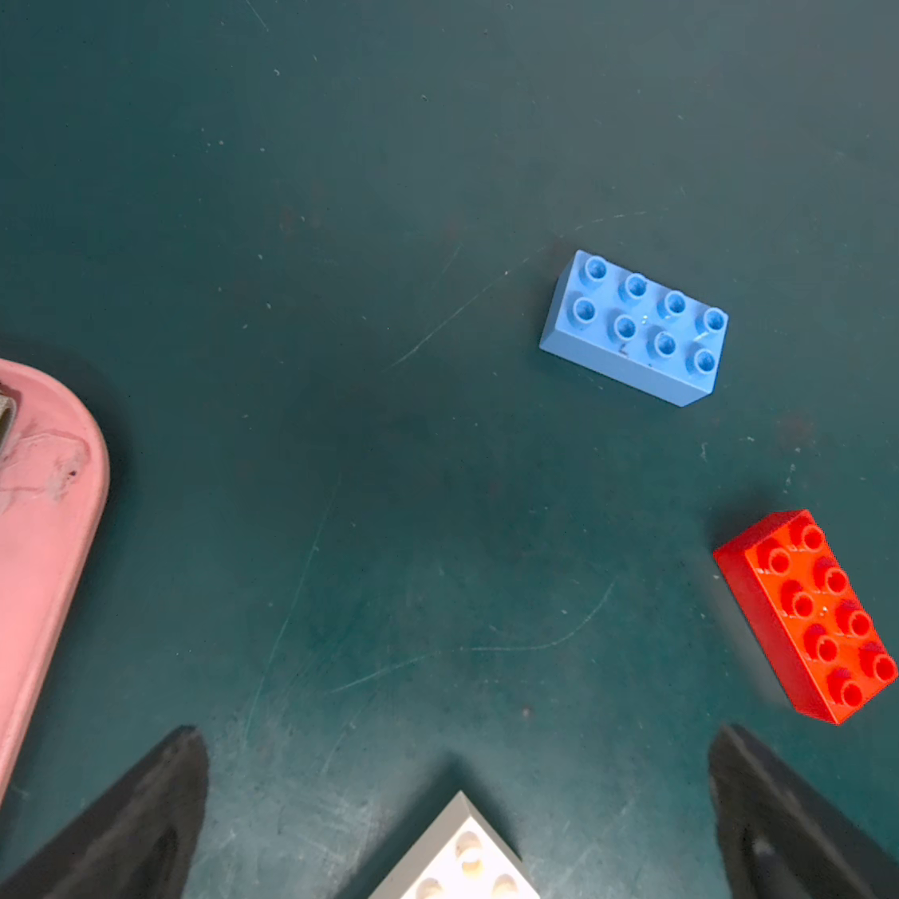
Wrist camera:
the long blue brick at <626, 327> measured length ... 0.064 metres.
